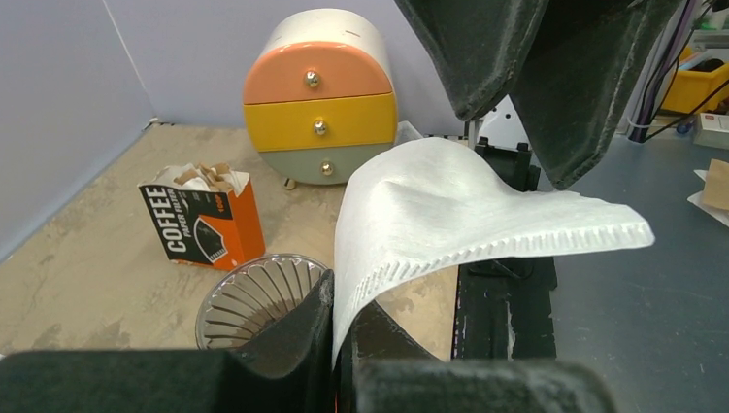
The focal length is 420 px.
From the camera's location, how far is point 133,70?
36.68 inches

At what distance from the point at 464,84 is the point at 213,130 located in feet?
2.97

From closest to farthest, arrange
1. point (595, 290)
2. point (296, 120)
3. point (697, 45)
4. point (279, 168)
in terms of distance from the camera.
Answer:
point (595, 290) < point (296, 120) < point (279, 168) < point (697, 45)

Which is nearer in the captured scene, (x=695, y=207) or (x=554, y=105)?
(x=554, y=105)

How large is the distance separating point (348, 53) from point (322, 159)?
0.572ft

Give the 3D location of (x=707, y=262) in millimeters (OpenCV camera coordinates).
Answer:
(445, 73, 533)

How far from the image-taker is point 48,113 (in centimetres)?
74.7

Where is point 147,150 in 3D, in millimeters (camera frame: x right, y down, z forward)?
(-460, -119, 878)

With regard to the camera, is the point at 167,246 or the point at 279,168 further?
the point at 279,168

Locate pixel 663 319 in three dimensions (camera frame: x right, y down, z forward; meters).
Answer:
(0.349, 0.131, 0.479)

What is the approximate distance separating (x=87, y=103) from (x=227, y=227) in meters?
0.52

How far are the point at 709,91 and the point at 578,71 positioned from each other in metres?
0.82

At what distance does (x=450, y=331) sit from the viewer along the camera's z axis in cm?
50.2

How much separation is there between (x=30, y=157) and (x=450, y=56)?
86.7 cm

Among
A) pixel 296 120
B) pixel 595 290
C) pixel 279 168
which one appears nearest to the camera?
pixel 595 290

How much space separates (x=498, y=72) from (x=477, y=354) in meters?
0.45

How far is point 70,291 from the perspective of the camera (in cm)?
59.8

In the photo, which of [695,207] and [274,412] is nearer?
[274,412]

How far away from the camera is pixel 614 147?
2.419 ft

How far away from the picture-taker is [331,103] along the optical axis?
60.1 centimetres

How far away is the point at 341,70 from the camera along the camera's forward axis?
1.886ft

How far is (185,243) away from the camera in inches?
23.30

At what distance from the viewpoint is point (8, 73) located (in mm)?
676
